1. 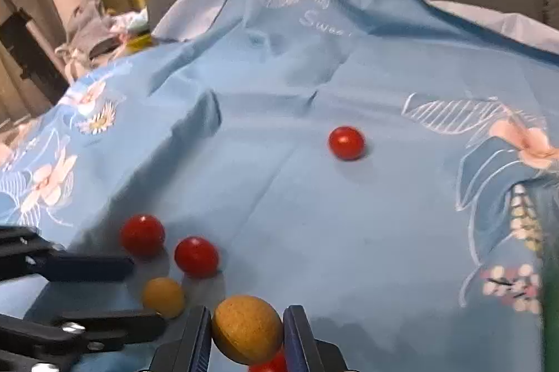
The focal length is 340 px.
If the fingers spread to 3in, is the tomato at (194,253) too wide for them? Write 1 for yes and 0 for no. 0
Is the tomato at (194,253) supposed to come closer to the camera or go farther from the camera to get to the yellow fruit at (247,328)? closer
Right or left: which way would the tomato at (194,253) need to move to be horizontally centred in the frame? right
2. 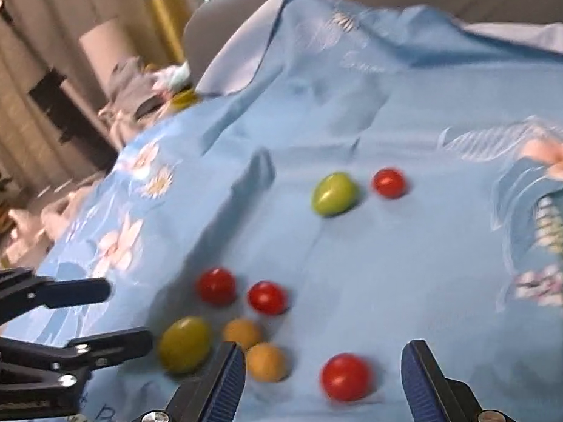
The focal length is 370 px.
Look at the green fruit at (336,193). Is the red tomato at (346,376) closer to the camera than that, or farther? closer
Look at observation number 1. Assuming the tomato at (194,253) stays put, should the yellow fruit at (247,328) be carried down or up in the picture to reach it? up
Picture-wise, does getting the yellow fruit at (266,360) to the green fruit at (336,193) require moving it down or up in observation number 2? up
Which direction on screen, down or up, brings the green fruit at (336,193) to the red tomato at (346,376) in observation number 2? down
